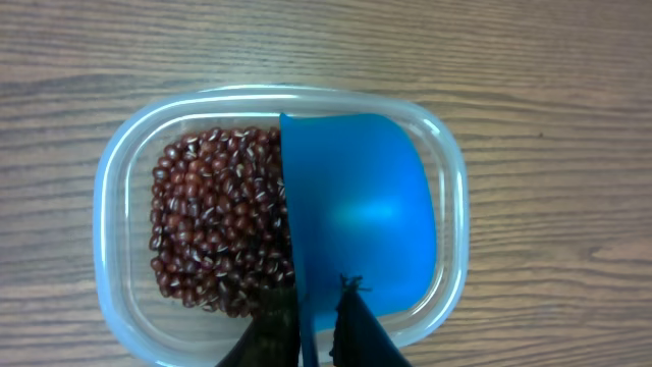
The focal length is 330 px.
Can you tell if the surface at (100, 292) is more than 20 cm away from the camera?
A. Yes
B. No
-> B
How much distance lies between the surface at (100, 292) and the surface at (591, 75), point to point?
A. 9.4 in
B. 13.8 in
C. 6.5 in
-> B
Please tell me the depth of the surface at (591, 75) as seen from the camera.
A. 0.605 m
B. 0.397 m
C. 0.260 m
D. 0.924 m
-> C
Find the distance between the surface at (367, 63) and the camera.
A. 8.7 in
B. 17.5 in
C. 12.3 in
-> A
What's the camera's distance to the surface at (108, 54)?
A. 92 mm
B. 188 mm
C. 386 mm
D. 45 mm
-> B
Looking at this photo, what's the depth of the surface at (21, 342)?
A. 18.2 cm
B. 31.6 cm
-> A
